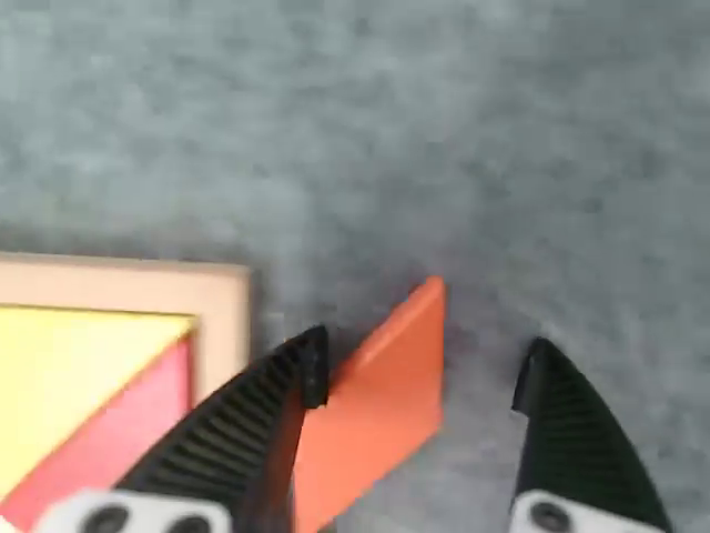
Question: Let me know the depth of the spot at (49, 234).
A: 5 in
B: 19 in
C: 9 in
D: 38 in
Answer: A

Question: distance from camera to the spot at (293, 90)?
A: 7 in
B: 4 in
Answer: B

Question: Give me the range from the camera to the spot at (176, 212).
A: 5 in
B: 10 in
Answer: A

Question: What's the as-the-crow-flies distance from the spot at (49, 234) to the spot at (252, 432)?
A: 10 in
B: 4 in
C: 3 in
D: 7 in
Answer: C

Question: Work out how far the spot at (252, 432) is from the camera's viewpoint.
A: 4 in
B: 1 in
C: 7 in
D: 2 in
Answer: A

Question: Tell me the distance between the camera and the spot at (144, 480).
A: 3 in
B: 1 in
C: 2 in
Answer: A

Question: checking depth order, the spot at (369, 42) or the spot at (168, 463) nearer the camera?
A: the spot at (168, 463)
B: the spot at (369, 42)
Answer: A

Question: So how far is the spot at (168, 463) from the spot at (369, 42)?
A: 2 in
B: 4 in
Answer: B

